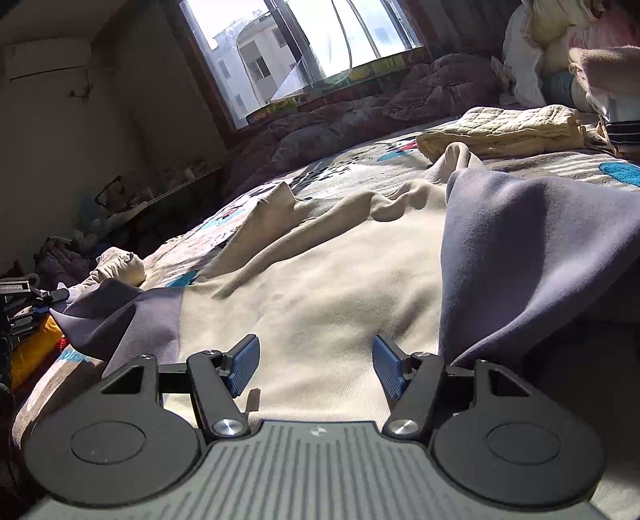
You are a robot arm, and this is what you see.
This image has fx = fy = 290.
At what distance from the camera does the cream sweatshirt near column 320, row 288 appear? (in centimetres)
Approximately 21.8 centimeters
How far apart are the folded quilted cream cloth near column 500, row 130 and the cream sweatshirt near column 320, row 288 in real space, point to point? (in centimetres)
Approximately 36.1 centimeters
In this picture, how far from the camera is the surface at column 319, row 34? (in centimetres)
Approximately 137.1 centimeters
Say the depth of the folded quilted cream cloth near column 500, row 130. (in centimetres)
Approximately 33.6 centimeters
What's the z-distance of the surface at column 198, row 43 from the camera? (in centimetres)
Approximately 150.6 centimeters
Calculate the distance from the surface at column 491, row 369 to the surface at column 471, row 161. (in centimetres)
Approximately 22.7 centimeters
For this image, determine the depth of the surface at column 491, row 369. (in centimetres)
Approximately 7.5 centimeters
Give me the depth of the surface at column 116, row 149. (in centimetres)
Approximately 168.4 centimeters
